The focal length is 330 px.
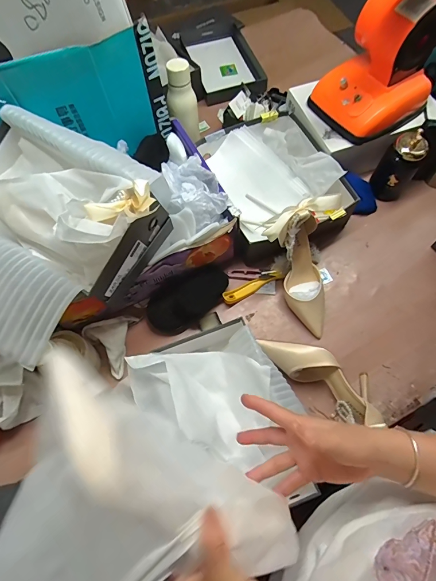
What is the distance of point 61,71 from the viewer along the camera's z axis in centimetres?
53.6

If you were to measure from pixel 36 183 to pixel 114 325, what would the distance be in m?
0.301

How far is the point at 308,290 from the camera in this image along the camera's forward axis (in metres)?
0.683

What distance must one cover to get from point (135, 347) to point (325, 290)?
412 mm

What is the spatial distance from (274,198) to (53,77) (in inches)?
18.24

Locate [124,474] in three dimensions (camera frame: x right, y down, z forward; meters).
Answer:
(-0.083, 0.165, 0.298)

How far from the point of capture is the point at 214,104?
93.1cm

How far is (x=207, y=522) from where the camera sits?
306mm

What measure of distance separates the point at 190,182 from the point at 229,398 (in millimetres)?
401

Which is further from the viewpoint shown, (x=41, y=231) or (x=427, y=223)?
(x=427, y=223)

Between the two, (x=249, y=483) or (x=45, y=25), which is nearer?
(x=249, y=483)

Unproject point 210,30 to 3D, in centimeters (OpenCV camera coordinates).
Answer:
(-2.2, -81.5, 104.2)

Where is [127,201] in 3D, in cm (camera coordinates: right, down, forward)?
(-13.1, -12.9, 47.9)

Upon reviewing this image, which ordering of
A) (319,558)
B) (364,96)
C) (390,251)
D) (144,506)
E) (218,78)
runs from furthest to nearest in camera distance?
(218,78) > (390,251) > (364,96) > (319,558) > (144,506)

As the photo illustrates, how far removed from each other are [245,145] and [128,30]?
0.324 meters

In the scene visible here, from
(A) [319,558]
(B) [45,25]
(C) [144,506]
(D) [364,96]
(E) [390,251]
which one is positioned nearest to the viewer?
(C) [144,506]

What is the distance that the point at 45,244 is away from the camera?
51.4 centimetres

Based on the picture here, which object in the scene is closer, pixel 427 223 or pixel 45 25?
pixel 45 25

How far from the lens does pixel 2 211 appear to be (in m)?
0.514

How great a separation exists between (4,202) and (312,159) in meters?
0.594

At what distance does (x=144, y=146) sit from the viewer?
2.284ft

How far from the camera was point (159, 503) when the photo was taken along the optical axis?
0.302 metres

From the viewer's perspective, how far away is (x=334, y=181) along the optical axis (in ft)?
2.323
